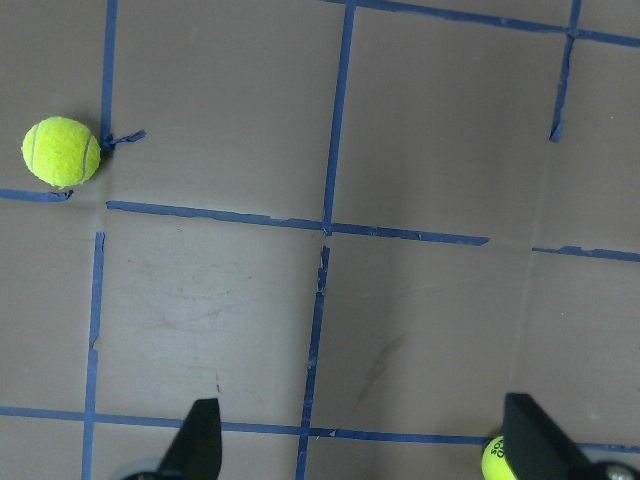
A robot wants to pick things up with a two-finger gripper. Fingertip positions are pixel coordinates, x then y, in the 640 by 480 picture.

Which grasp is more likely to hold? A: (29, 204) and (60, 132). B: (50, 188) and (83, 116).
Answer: B

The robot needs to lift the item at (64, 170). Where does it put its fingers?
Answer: [[63, 198], [69, 107]]

